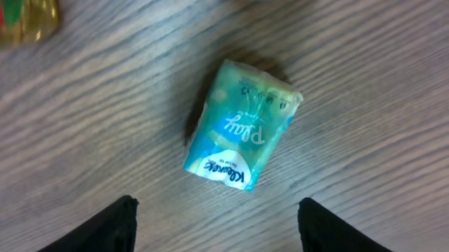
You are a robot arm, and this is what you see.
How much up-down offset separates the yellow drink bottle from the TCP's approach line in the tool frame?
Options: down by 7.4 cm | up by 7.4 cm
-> up by 7.4 cm
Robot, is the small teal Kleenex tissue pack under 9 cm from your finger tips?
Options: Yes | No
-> Yes
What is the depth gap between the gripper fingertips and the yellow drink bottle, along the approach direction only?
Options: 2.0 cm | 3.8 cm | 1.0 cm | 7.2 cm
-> 7.2 cm
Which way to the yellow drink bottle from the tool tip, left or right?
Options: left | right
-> left
